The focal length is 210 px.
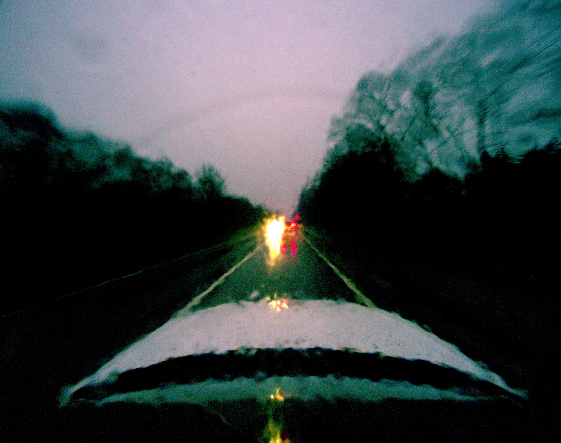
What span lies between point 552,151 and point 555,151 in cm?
9

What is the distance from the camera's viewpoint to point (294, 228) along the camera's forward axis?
851 inches

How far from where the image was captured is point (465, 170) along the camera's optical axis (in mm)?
17621

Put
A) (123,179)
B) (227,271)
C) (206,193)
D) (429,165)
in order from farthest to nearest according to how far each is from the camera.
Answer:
(206,193)
(429,165)
(123,179)
(227,271)

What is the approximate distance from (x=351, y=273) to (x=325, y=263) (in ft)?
4.13

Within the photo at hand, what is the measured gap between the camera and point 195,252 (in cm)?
1177

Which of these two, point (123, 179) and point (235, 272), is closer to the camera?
point (235, 272)

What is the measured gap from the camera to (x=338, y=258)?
8888mm

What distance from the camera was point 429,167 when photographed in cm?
2326

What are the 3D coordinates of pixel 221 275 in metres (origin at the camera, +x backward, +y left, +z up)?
(-6.19, 1.86, -1.61)

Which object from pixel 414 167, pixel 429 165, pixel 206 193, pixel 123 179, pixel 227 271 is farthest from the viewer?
pixel 206 193

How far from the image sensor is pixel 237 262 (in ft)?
25.3

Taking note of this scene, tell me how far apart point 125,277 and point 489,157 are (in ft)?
101

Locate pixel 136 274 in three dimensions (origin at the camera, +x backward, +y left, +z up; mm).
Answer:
(-7089, 4997, -1805)

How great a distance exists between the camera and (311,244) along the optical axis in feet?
44.2

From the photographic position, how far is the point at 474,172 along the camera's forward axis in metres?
19.7

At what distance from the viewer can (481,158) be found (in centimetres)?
2125

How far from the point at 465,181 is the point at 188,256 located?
2177 cm

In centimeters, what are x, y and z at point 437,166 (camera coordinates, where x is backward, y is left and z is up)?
(-2260, -1648, 574)

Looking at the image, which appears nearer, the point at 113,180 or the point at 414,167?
the point at 113,180

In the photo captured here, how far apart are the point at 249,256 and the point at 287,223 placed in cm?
1234

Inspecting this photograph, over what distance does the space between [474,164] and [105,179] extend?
119ft

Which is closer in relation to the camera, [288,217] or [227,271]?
[227,271]
